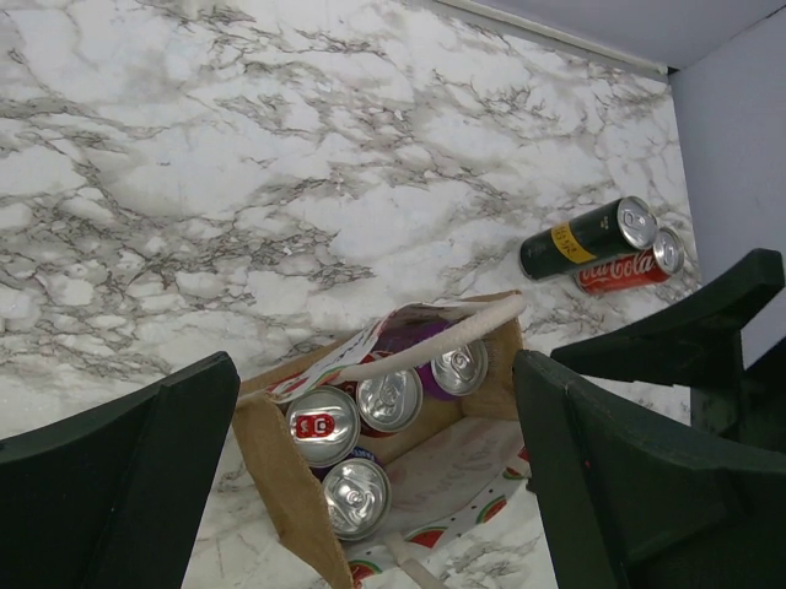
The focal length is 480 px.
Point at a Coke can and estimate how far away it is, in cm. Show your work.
Location: (323, 420)
Edge pixels: (308, 393), (343, 456)
Size in pixels = sqrt((343 - 308)^2 + (456 - 393)^2) = 72 px
Actual size ≈ 4.8 cm
Depth = focal length * actual size / size in pixels = 480 * 4.8 / 72 = 32.0 cm
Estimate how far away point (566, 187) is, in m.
0.64
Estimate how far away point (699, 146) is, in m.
0.77
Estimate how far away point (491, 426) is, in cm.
44.4
